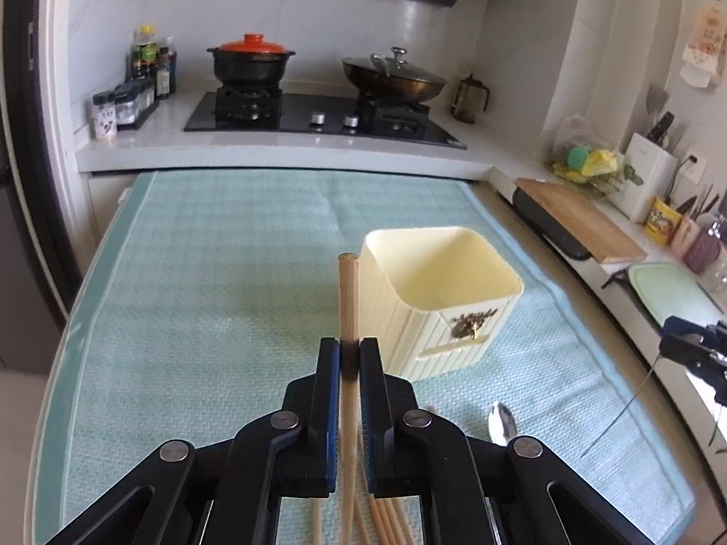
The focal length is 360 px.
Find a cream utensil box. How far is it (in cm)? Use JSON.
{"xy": [440, 290], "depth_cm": 47.7}
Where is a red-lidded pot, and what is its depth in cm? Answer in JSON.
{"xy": [253, 60], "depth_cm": 80.3}
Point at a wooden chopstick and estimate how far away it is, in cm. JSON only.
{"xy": [346, 262], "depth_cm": 13.7}
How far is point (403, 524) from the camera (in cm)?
25.3
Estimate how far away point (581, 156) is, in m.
0.85
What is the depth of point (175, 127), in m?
0.76
